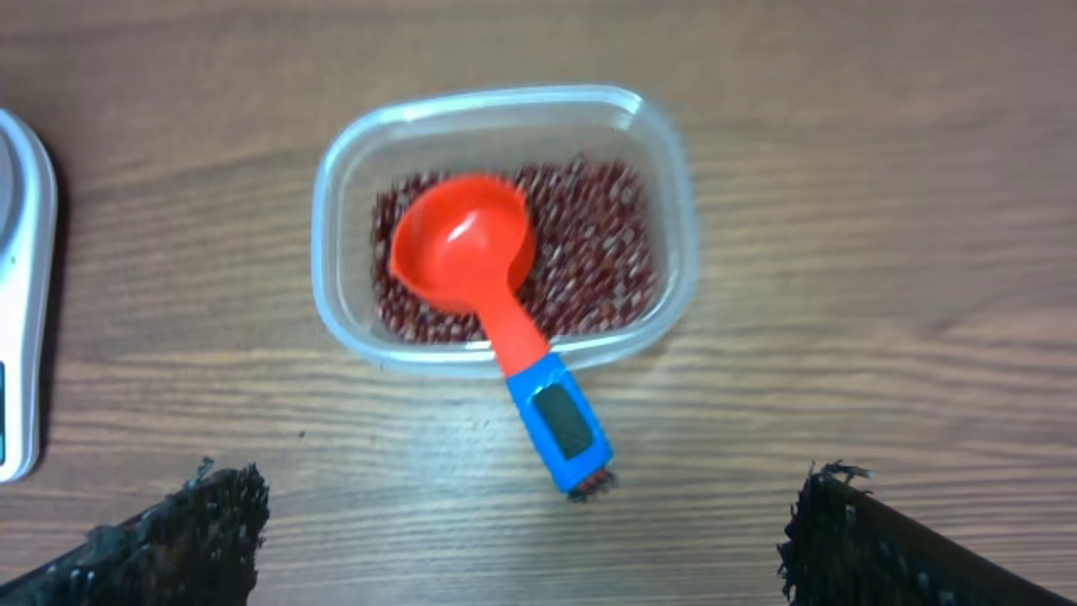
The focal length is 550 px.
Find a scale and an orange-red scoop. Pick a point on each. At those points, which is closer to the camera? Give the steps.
Scale: pixel (27, 179), depth ~ 30.0 cm
Orange-red scoop: pixel (461, 255), depth ~ 26.3 cm
Depths: 26.3 < 30.0
Closer: orange-red scoop
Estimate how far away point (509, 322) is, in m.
0.212
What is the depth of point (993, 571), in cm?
6.2
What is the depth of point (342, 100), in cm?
32.6
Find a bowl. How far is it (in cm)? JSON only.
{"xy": [480, 132], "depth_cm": 25.2}
